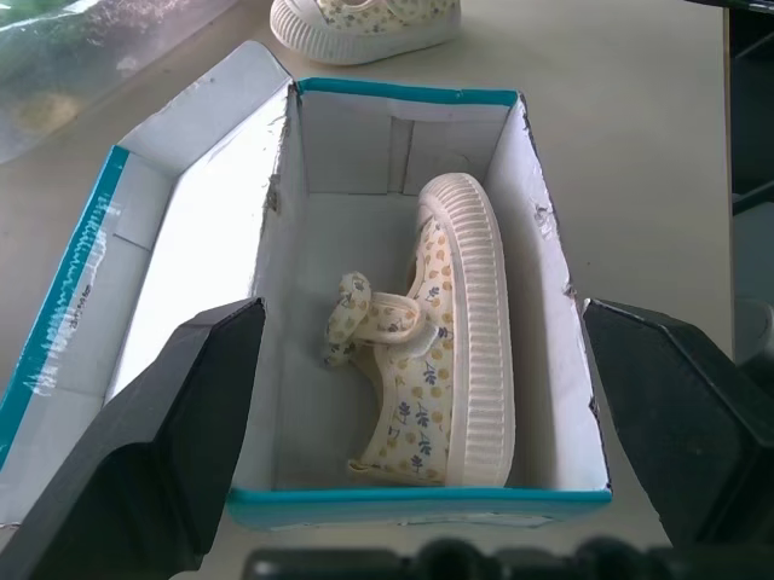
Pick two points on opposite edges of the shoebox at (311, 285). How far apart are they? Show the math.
Real size ~ 21.0 cm
Endpoints: (52, 285), (571, 285)
Size in pixels = 571 - 52 = 519 px
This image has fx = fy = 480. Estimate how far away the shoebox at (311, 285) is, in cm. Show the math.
Depth = focal length * real size / size in pixels = 480 * 21.0 / 519 = 19.4 cm
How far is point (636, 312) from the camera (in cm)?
8.7
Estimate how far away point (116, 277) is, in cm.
22.8
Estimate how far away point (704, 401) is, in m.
0.067
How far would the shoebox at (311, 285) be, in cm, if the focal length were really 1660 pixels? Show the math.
Depth = focal length * real size / size in pixels = 1660 * 21.0 / 519 = 67.2 cm
